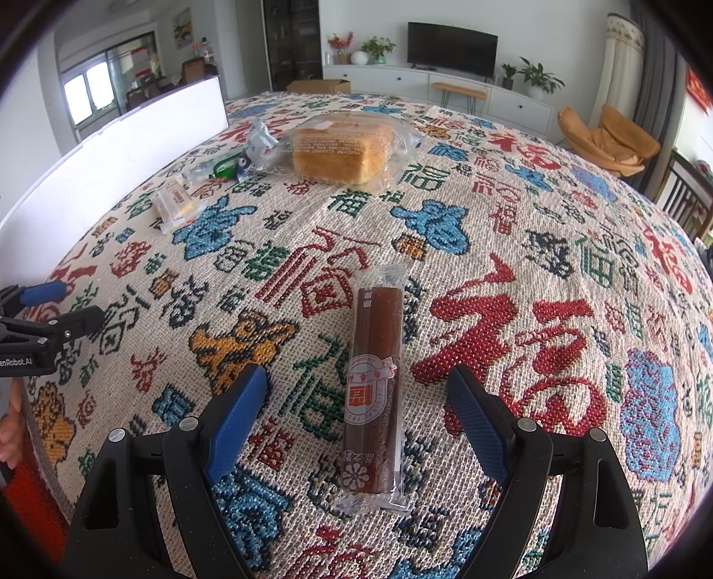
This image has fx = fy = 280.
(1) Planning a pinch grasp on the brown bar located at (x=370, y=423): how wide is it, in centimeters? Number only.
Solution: 2.0
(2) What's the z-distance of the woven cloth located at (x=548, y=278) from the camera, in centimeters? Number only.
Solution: 15.2
